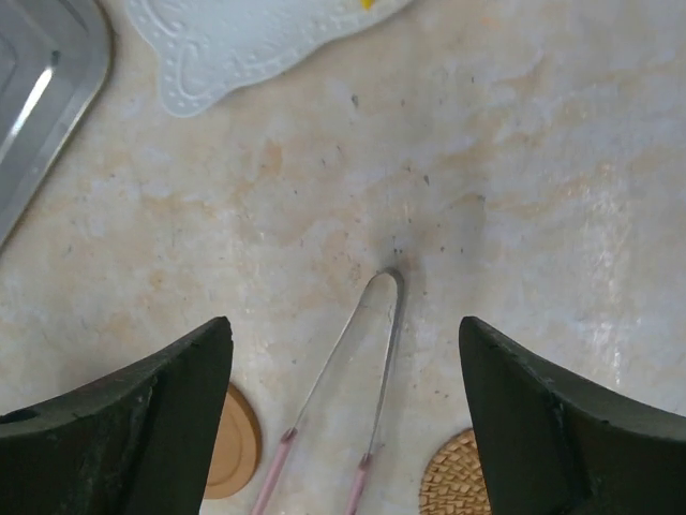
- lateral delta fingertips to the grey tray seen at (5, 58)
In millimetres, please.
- 229 mm to the left
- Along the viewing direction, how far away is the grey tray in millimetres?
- Approximately 303 mm
